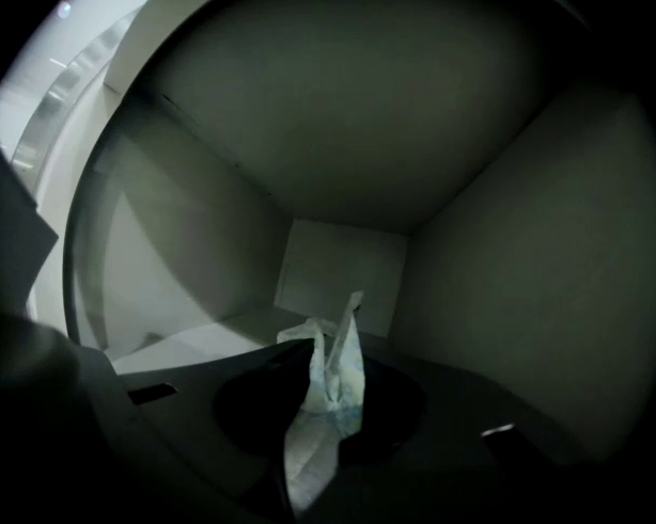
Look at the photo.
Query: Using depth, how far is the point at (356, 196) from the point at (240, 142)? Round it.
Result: Around 7 inches.
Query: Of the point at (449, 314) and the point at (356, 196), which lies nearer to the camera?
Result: Should be the point at (449, 314).
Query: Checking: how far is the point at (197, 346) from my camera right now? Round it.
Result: Roughly 6 inches.
